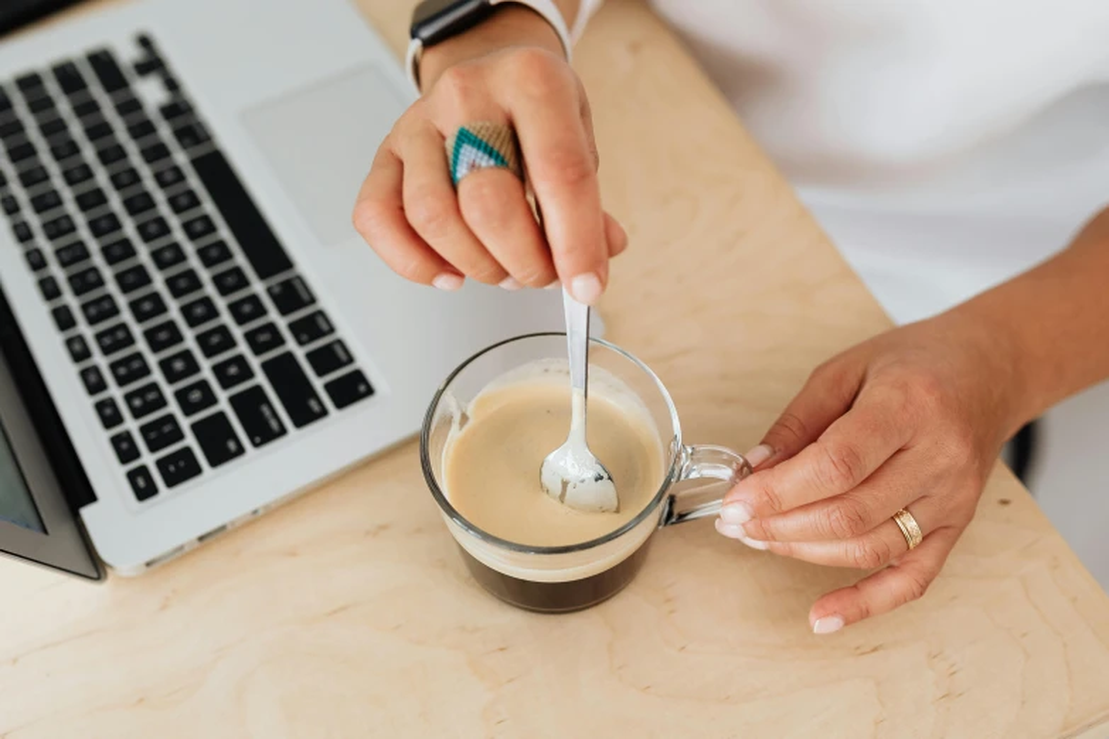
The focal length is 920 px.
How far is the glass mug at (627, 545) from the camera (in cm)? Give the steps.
Edges: (460, 554), (665, 385)
Physical size ~ 14.3 cm
Size in the image = sqrt((665 - 460)**2 + (554 - 385)**2) = 266 px
Depth = focal length * physical size / size in the image = 920 * 14.3 / 266 = 49.5 cm
